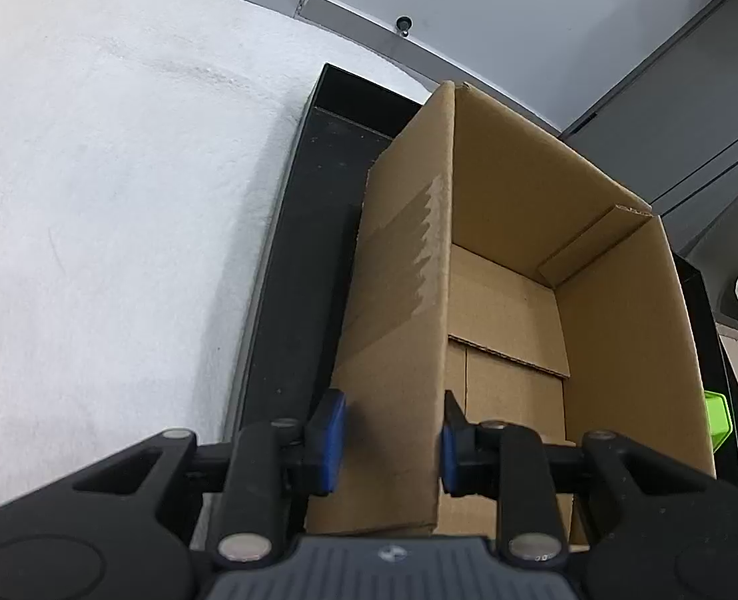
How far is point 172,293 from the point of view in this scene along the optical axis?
0.207 meters

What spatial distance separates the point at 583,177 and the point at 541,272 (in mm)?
80

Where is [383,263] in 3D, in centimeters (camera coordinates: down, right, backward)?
(-1.5, 0.6, -19.7)

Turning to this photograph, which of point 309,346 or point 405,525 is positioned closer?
point 405,525

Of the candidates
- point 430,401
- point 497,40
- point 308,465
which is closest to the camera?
point 308,465

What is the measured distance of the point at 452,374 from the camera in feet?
0.833

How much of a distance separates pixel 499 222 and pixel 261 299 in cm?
15.4

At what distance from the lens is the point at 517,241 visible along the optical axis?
29.2 cm

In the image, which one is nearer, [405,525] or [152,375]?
[405,525]

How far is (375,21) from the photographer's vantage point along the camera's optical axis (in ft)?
3.973

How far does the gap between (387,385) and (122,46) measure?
26.1 cm

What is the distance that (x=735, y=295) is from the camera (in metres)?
0.628

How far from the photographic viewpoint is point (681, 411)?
0.671ft

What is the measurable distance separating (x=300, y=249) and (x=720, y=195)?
3.669ft

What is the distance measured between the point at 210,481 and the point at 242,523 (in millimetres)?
30

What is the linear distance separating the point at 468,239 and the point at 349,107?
11.8 cm

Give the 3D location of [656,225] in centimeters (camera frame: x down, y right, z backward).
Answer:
(-4.4, 17.0, -25.7)

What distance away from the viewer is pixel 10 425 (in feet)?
0.481

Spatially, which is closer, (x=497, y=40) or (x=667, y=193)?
(x=667, y=193)

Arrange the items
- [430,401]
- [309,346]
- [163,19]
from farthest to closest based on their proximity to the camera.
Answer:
[163,19]
[309,346]
[430,401]

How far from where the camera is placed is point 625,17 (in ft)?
3.633

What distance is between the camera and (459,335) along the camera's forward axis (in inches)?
10.36

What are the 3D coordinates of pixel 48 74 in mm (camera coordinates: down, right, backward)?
(-125, -183, -216)
